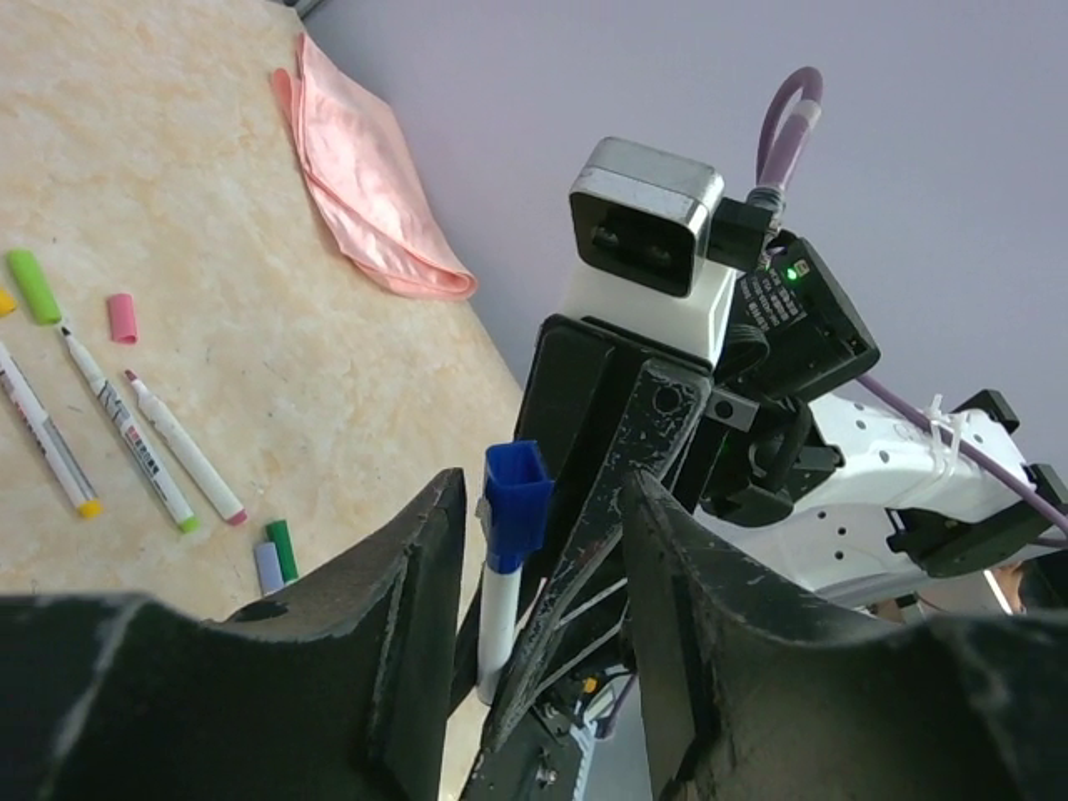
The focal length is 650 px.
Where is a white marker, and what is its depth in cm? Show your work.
Position in the image: (164, 424)
Endpoints: (125, 371), (240, 523)
Span in pixels = sqrt((240 - 125)^2 + (523 - 371)^2) = 191 px
Physical span ≈ 11.3 cm
Distance = focal length * physical span / span in pixels = 650 * 11.3 / 191 = 38.5 cm
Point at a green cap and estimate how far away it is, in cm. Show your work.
Position in the image: (27, 274)
Endpoints: (15, 250), (53, 325)
Span in pixels = sqrt((53 - 15)^2 + (325 - 250)^2) = 84 px
Physical span ≈ 4.4 cm
Distance = focal length * physical span / span in pixels = 650 * 4.4 / 84 = 34.0 cm
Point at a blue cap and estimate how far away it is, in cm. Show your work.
Position in the image: (518, 491)
Endpoints: (488, 507), (546, 507)
Span in pixels = 546 - 488 = 58 px
Physical span ≈ 1.2 cm
Distance = focal length * physical span / span in pixels = 650 * 1.2 / 58 = 13.4 cm
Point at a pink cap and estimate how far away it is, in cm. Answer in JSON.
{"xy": [120, 304], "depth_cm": 39.8}
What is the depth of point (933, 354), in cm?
76.6
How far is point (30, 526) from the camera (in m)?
0.31
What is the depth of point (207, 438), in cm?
41.8
